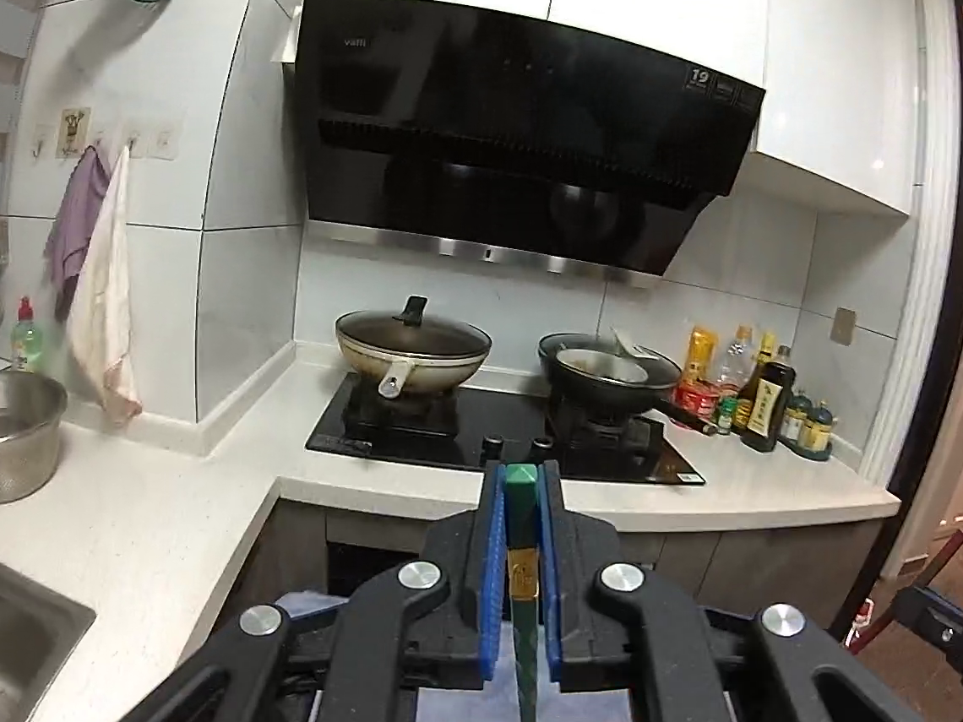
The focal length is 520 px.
the steel pot seen at (410,351) breadth: 18 cm.
sensor-to-blue-grey cloth seen at (452,718) distance: 42 cm.
the steel pot seen at (410,351) observed depth: 95 cm.
